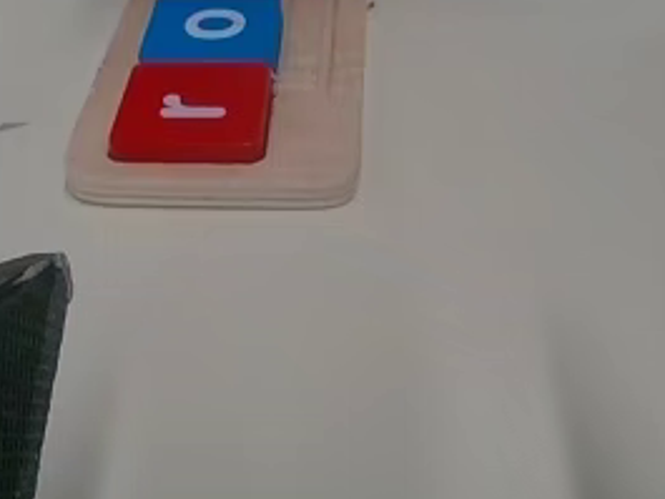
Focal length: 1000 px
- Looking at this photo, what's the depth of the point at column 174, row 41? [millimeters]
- 235 mm
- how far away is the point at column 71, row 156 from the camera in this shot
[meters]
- 0.213 m
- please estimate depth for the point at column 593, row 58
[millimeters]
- 243 mm
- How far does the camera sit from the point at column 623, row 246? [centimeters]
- 19.4 cm
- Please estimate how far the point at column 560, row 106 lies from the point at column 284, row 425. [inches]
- 4.3 in
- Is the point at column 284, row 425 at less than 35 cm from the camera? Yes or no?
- yes
